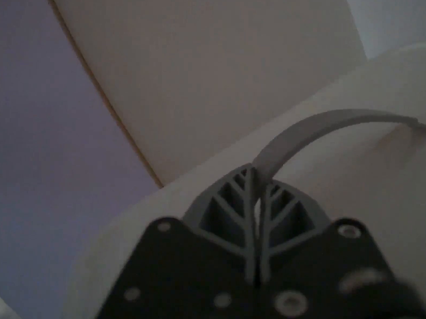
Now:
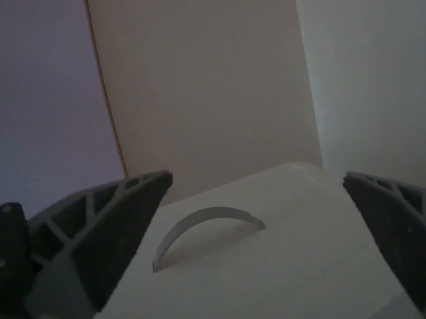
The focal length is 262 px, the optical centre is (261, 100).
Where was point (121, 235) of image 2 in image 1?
on the gripper
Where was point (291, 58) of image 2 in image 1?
[330, 0]
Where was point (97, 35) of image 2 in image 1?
[78, 39]
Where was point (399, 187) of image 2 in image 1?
on the gripper
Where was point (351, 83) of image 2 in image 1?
[423, 19]
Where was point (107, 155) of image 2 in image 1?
[139, 179]
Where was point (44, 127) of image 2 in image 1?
[57, 169]
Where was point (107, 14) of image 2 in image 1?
[83, 8]
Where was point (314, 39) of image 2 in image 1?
out of view
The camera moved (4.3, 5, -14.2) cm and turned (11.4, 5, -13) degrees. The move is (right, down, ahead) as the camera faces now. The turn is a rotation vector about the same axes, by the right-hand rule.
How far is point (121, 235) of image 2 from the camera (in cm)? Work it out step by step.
In image 1: it moves with the camera, so can't triangulate
Depth by eye ≈ 7.2 cm
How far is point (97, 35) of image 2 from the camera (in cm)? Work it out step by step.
In image 1: (78, 39)
Lens distortion: too large to triangulate
Depth by eye ≈ 53.5 cm
